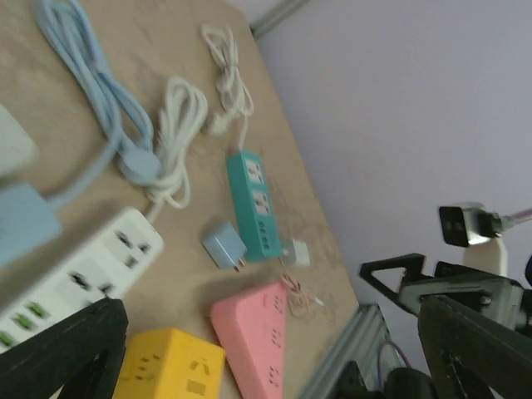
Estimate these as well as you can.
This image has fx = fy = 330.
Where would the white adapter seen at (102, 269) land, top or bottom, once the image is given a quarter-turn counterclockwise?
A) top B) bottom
B
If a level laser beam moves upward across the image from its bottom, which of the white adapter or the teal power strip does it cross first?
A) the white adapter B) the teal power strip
A
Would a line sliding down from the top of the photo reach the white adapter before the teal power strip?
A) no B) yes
A
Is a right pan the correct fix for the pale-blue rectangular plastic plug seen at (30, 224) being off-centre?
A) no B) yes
A
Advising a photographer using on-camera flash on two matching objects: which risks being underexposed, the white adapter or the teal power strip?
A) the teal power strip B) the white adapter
A
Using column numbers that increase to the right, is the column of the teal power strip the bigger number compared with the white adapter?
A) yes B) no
A
